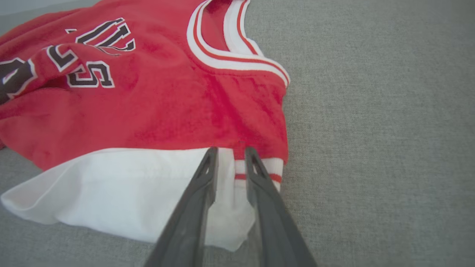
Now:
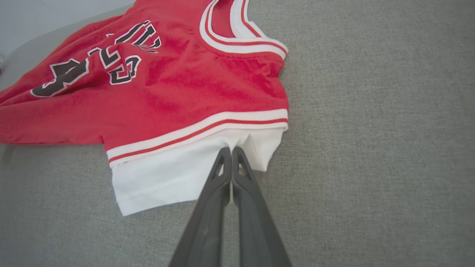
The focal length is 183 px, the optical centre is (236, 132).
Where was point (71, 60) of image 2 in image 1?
[16, 59]
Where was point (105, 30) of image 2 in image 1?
[64, 25]
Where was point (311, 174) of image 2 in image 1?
[322, 250]
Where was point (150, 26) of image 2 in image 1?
[123, 26]
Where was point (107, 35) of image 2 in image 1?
[66, 30]
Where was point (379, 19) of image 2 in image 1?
[392, 54]
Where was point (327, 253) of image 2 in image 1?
out of view
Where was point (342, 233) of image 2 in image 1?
out of view
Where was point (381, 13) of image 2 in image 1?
[394, 48]
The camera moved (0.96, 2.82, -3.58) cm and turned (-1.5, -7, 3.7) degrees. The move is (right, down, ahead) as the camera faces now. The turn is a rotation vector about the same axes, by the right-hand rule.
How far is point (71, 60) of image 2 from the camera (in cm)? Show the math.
In image 1: (16, 59)
Lens distortion: too large to triangulate
Depth ≈ 22.2 cm
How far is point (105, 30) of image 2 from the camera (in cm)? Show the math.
In image 1: (64, 25)
Lens distortion: too large to triangulate
Depth ≈ 23.7 cm
